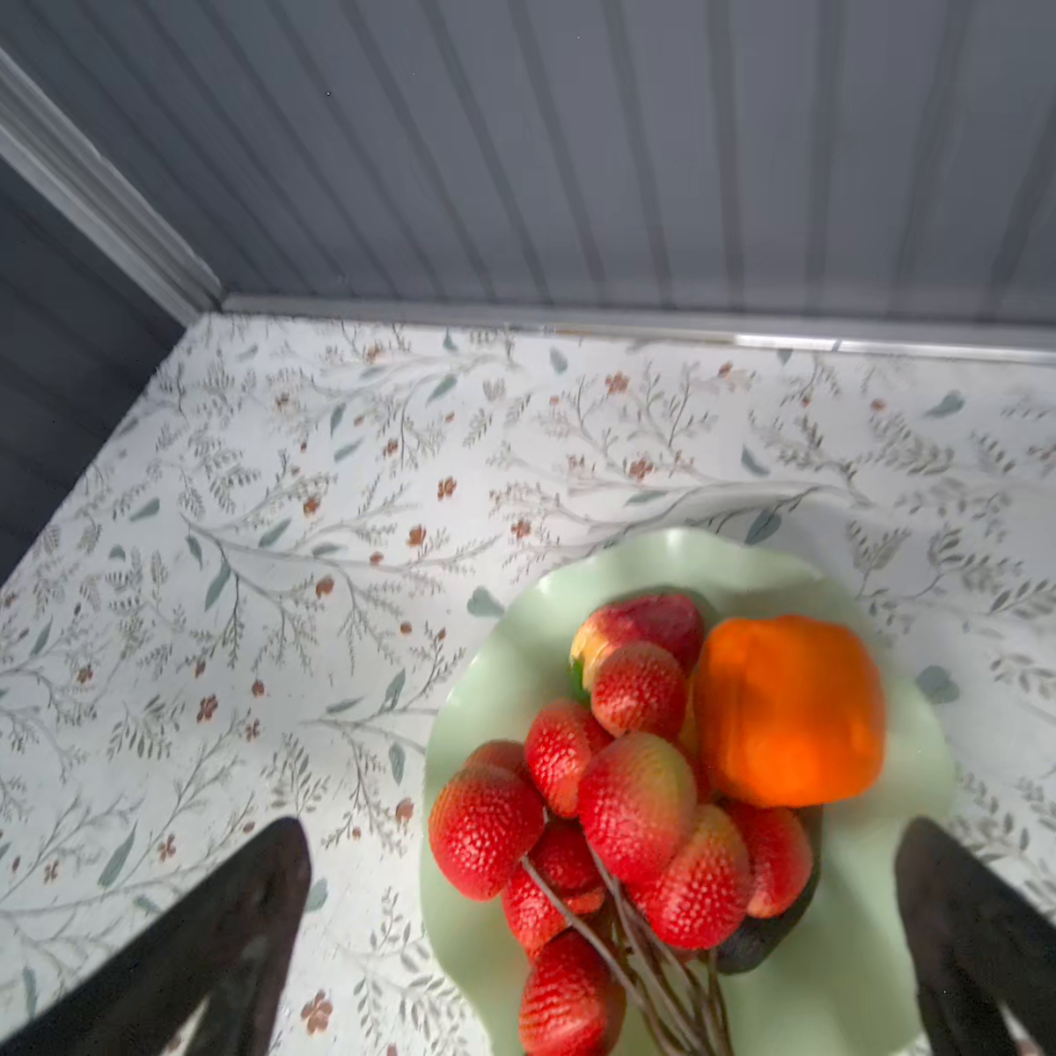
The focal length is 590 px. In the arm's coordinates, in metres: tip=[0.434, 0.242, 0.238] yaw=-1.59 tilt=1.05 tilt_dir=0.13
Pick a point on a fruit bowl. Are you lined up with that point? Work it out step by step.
Fruit bowl: at (825, 999)
Going straight down, the gripper lands at: (690, 880)
Error right in the image ≈ 0.039 m
Error up in the image ≈ -0.034 m
Image right, in the arm's axes = (cos(yaw), sin(yaw)) = (cos(-1.59), sin(-1.59)) = (-0.019, -1.000)
Image up, in the arm's axes = (-sin(yaw), cos(yaw)) = (1.000, -0.019)
Move = error right × image right + error up × image up = 0.039 × (-0.019, -1.000) + (-0.034) × (1.000, -0.019) = (-0.035, -0.038) m
New position = tip + move = (0.434, 0.242) + (-0.035, -0.038) = (0.399, 0.204) m
Length of the move = √((-0.035)² + (-0.038)²) = 0.052 m
Lined up (within 0.02 m)? 0.052 ≥ 0.02, so no
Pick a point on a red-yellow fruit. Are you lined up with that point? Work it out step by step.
Red-yellow fruit: at (490, 816)
Going straight down, the gripper lands at: (690, 880)
Error right in the image ≈ -0.068 m
Error up in the image ≈ 0.020 m
Image right, in the arm's axes = (cos(yaw), sin(yaw)) = (cos(-1.59), sin(-1.59)) = (-0.019, -1.000)
Image up, in the arm's axes = (-sin(yaw), cos(yaw)) = (1.000, -0.019)
Move = error right × image right + error up × image up = -0.068 × (-0.019, -1.000) + 0.020 × (1.000, -0.019) = (0.021, 0.068) m
New position = tip + move = (0.434, 0.242) + (0.021, 0.068) = (0.455, 0.310) m
Length of the move = √(0.021² + 0.068²) = 0.071 m
Lined up (within 0.02 m)? 0.071 ≥ 0.02, so no
